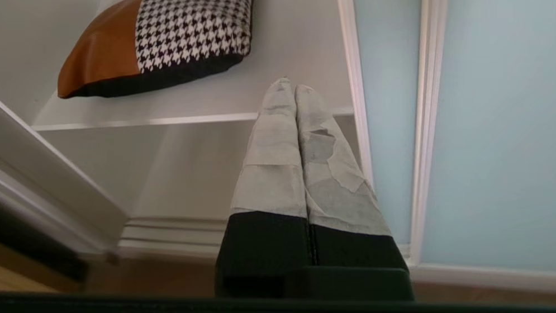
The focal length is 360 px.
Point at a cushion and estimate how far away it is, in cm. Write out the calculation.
Location: (183, 21)
Edges: (73, 50), (252, 3)
Size in pixels = sqrt((252 - 73)**2 + (50 - 3)**2) = 185 px
Real size ~ 36.1 cm
Distance = focal length * real size / size in pixels = 360 * 36.1 / 185 = 70.2 cm
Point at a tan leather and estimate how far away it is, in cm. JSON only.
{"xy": [101, 59], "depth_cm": 69.4}
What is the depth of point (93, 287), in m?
1.089
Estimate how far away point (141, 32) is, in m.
0.682
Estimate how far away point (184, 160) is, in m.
1.171
